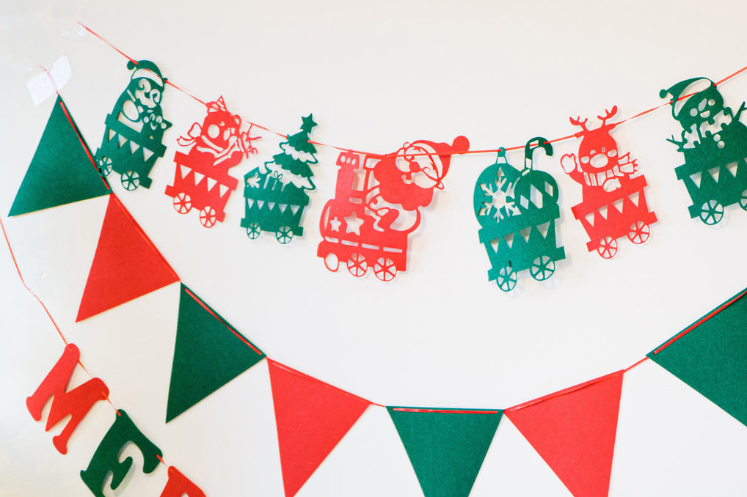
Q: Need the green snowflake train car at x=518, y=218's length. [feet] Digits only.
A: 0.6
Q: Judging by the image, how wide do you think the green snowflake train car at x=518, y=218 is, in feet? Digits only.
A: 0.3
Q: For this image, determine the depth of the green snowflake train car at x=518, y=218. [feet] Digits only.
A: 4.4
